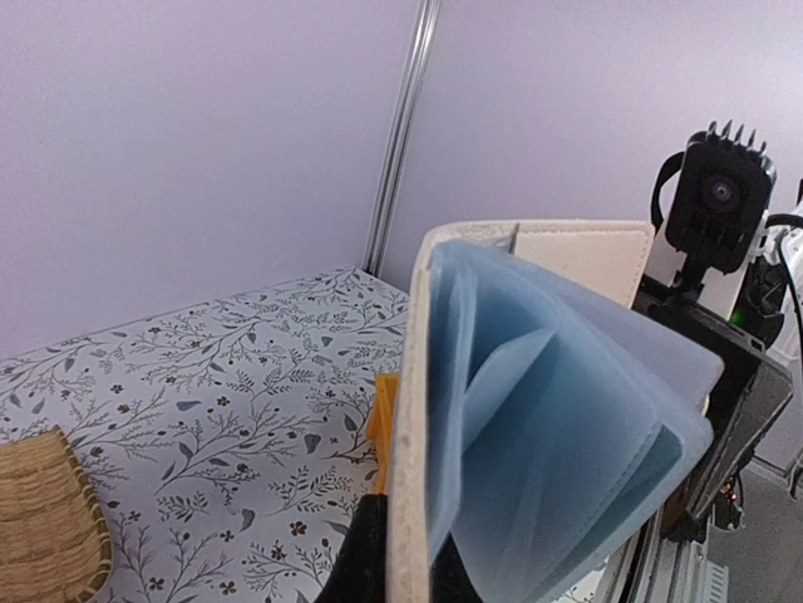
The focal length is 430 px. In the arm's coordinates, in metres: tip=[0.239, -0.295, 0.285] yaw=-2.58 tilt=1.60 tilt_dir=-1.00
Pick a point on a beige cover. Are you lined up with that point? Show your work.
Beige cover: at (600, 254)
Where the gripper would land if it went straight down: (399, 512)
Gap right in the image ≈ 0.044 m
Gap up in the image ≈ 0.046 m
Image right, in the arm's axes = (cos(yaw), sin(yaw)) = (cos(-2.58), sin(-2.58)) = (-0.846, -0.533)
Image up, in the arm's axes = (-sin(yaw), cos(yaw)) = (0.533, -0.846)
Move = gap right × image right + gap up × image up = 0.044 × (-0.846, -0.533) + 0.046 × (0.533, -0.846) = (-0.013, -0.062) m
Target = tip + move = (0.239, -0.295) + (-0.013, -0.062) = (0.226, -0.357) m
Distance to move = √((-0.013)² + (-0.062)²) = 0.063 m
Lined up (within 0.02 m)? 0.063 ≥ 0.02, so no
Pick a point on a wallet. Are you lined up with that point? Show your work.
Wallet: at (550, 423)
Where the gripper would land if it went straight down: (399, 512)
Gap right in the image ≈ 0.025 m
Gap up in the image ≈ 0.002 m
Image right, in the arm's axes = (cos(yaw), sin(yaw)) = (cos(-2.58), sin(-2.58)) = (-0.846, -0.533)
Image up, in the arm's axes = (-sin(yaw), cos(yaw)) = (0.533, -0.846)
Move = gap right × image right + gap up × image up = 0.025 × (-0.846, -0.533) + 0.002 × (0.533, -0.846) = (-0.020, -0.015) m
Target = tip + move = (0.239, -0.295) + (-0.020, -0.015) = (0.219, -0.310) m
Distance to move = √((-0.020)² + (-0.015)²) = 0.025 m
Lined up (within 0.02 m)? 0.025 ≥ 0.02, so no
